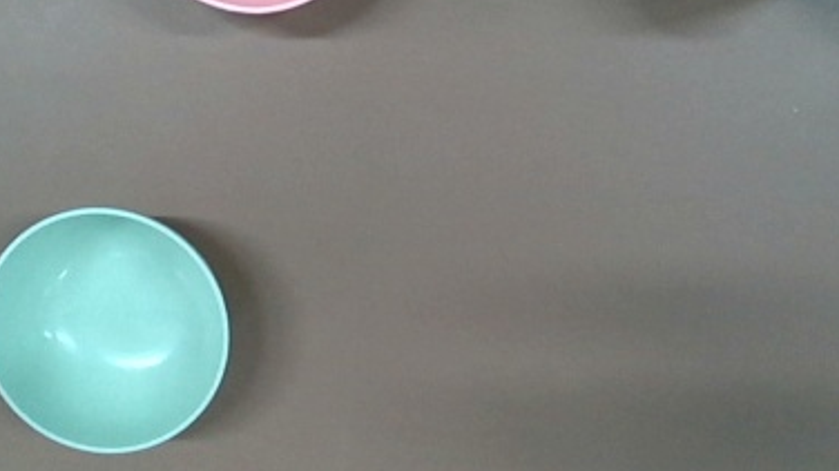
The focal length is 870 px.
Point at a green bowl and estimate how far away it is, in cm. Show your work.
Location: (103, 329)
Opposite edges: (104, 208), (104, 452)
Apparent span = 452 − 208 = 244 px
Physical span ≈ 13.4 cm
Depth = focal length × physical span / apparent span = 870 × 13.4 / 244 = 47.8 cm
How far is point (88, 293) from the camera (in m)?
0.50
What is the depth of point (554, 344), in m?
0.51
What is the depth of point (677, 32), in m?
0.48
